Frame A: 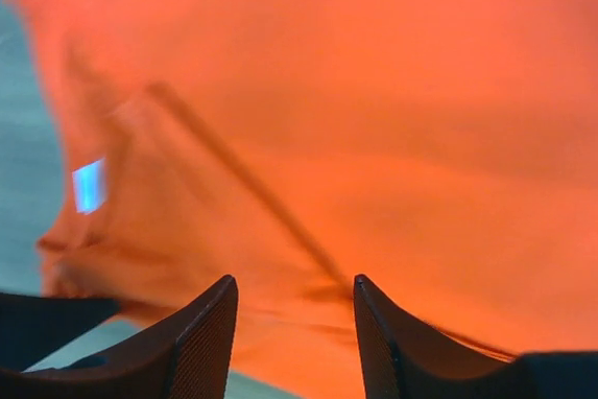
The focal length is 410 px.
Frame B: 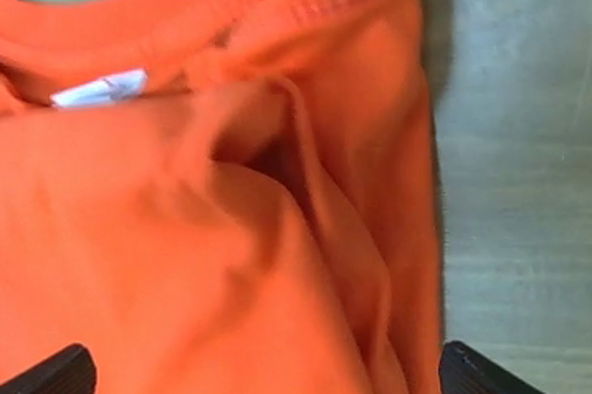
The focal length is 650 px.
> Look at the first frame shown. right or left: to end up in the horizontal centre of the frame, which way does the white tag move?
right
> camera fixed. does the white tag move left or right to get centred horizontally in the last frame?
right
